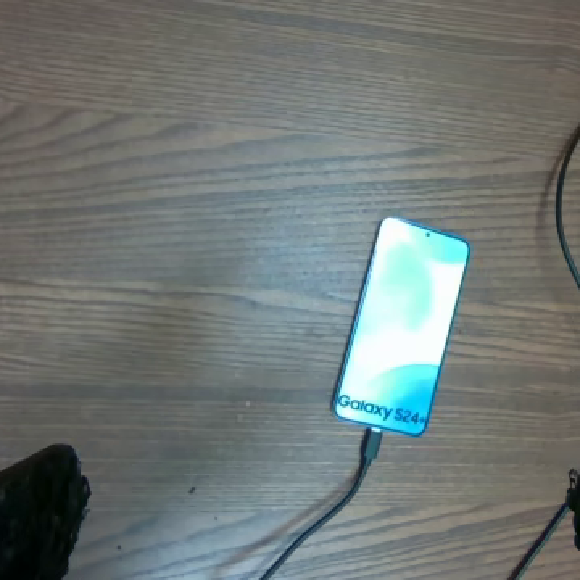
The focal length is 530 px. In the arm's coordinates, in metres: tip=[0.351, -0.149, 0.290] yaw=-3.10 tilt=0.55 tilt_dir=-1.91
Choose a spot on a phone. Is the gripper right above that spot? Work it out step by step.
Phone: pixel (387, 387)
Where the gripper would land: (247, 356)
Error right in the picture: about 0.105 m
Error up in the picture: about -0.023 m
Picture right, in the arm's axes = (cos(yaw), sin(yaw)) = (cos(-3.10), sin(-3.10)) = (-0.999, -0.042)
Picture up, in the arm's axes = (-sin(yaw), cos(yaw)) = (0.042, -0.999)
Move = error right * picture right + error up * picture up = 0.105 * (-0.999, -0.042) + (-0.023) * (0.042, -0.999) = (-0.106, 0.019) m
Goal = tip + move = (0.351, -0.149) + (-0.106, 0.019) = (0.245, -0.130) m
Length of the move = sqrt((-0.106)^2 + 0.019^2) = 0.108 m
Lined up (within 0.02 m)? 0.108 >= 0.02, so no
